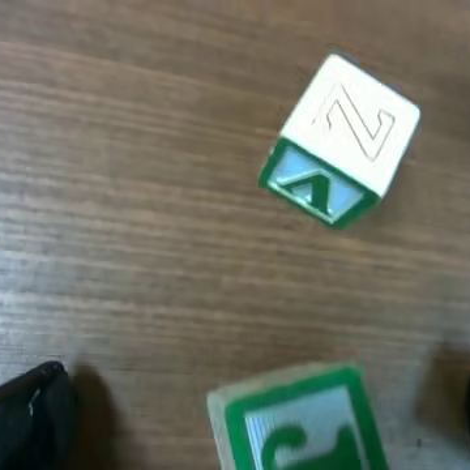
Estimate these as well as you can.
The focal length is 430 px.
**Question:** Can you tell me the distance from the gripper's fingers to the green-edged cube at pixel <297, 424>? In centimeters, please. Leave out the unit.
**Answer:** 1.2

